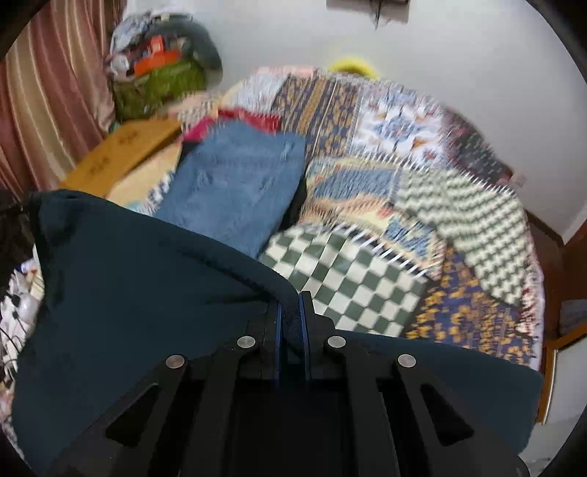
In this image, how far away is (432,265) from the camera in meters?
0.19

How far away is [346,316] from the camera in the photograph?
0.19 meters

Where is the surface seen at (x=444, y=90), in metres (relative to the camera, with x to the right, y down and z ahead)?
(0.844, -0.822, 0.778)

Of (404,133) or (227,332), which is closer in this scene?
(227,332)

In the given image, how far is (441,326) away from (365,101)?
48.9cm

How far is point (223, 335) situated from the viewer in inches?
4.64

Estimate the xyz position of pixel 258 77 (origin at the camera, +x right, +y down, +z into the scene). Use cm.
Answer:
(-7.7, -45.4, 49.3)

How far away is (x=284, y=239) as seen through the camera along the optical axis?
21.0 cm

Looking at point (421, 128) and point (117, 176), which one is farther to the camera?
point (117, 176)

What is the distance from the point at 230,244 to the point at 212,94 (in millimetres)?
846

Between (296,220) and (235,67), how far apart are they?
1.46 meters

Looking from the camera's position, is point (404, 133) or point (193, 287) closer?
point (193, 287)

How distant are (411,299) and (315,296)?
93 mm

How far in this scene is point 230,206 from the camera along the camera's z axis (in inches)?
11.53

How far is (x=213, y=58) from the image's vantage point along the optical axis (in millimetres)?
1006

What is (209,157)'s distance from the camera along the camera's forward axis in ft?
1.09

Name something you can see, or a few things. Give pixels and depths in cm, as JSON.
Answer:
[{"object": "patchwork bed", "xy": [403, 121], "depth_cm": 39.4}]

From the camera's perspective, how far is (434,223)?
0.707 feet
